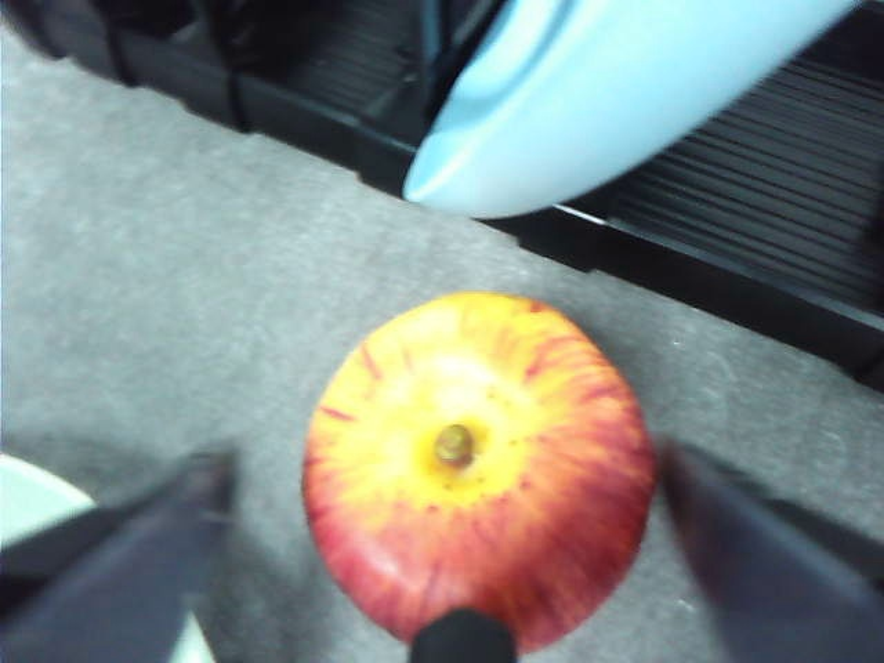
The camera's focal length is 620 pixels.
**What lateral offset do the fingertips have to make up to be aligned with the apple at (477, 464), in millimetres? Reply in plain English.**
The left-right offset of the apple at (477, 464) with respect to the end effector is 4 mm to the right.

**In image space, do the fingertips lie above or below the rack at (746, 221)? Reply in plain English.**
In the picture, the fingertips are below the rack at (746, 221).

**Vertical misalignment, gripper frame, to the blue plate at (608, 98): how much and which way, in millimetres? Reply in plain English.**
In the end effector frame, the vertical misalignment between the approach axis and the blue plate at (608, 98) is 71 mm up.

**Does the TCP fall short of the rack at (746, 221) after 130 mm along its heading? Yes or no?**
No

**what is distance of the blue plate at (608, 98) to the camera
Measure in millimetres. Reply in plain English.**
The distance between the lens and the blue plate at (608, 98) is 75 mm.

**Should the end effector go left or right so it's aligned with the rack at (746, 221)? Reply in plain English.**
To center on the rack at (746, 221), the arm must translate right.

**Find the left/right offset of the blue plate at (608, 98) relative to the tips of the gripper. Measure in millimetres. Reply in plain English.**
To line the gripper up with the blue plate at (608, 98), it needs to move 19 mm to the right.

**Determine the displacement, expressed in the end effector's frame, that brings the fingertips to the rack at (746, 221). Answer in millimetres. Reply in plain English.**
In the end effector's own frame, reaching the rack at (746, 221) takes a move of 86 mm to the right, 36 mm up and 66 mm forward.

